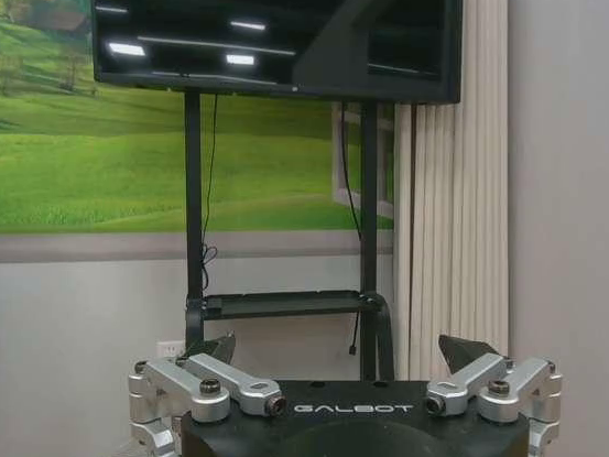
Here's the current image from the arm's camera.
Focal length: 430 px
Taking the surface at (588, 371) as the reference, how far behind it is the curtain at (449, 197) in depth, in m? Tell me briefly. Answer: 0.24 metres.
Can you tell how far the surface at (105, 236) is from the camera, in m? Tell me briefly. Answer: 1.31 metres.
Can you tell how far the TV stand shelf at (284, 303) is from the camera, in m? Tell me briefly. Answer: That's 1.19 metres.
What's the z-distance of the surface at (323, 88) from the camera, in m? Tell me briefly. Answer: The depth is 1.16 metres.
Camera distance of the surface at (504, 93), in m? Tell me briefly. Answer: It's roughly 1.35 metres from the lens.
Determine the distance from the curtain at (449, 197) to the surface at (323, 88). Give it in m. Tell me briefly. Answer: Roughly 0.52 metres in a straight line.
